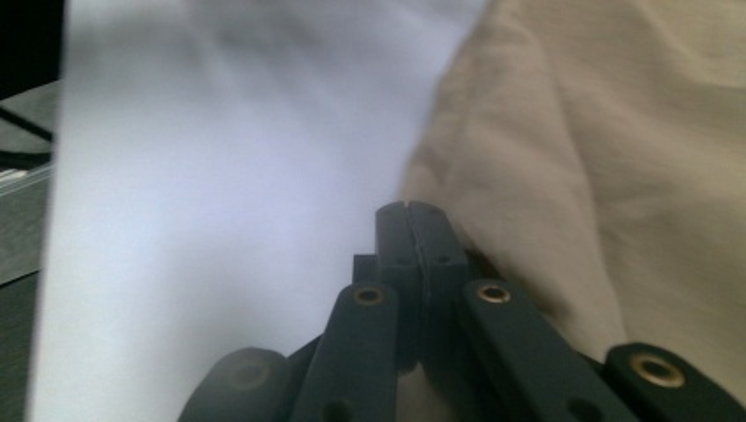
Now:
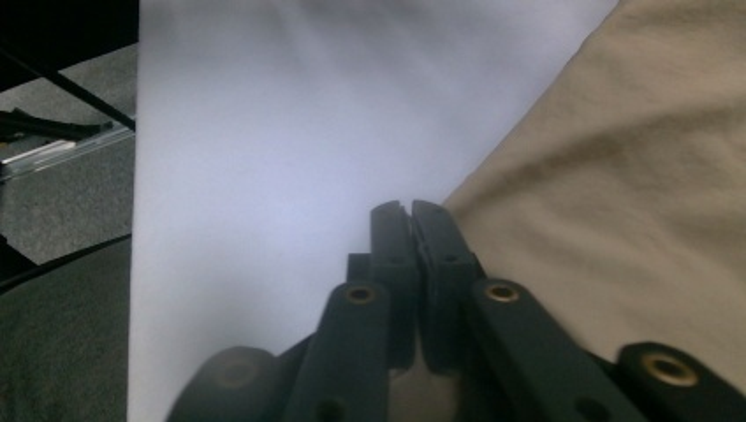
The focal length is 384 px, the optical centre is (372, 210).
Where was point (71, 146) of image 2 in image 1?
[22, 174]
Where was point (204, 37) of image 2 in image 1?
[125, 68]
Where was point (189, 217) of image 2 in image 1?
[100, 228]
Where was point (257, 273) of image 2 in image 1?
[157, 273]
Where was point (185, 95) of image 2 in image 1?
[104, 121]
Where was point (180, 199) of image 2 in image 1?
[93, 214]
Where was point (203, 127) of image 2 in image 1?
[118, 149]
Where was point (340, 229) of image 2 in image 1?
[231, 231]
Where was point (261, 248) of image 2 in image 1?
[162, 252]
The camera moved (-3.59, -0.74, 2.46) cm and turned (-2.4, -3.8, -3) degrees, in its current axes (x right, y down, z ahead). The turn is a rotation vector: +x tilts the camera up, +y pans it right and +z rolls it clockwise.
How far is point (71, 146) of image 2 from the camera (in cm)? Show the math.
Same point in image 1: (22, 174)
Lens distortion: small
Corrected for the turn = (22, 174) rotated by (2.4, 3.8, 3) degrees = (67, 143)
Parallax in x = 67 - 71 = -4 px, too small to triangulate
Depth by eye ≈ 125.0 cm
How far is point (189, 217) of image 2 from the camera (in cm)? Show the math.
Same point in image 1: (100, 228)
Lens distortion: small
Corrected for the turn = (100, 228) rotated by (2.4, 3.8, 3) degrees = (137, 198)
Parallax in x = 137 - 189 = -52 px
Pixels from centre = 137 - 372 = -235 px
Depth = (focal length * move right - pixels from centre * move ahead) / parallax = (384 * (-3.59) - (-235) * 2.46) / (-52) = (-1378.56 - (-578.1)) / (-52) = -800.46 / (-52) = 15.4 cm
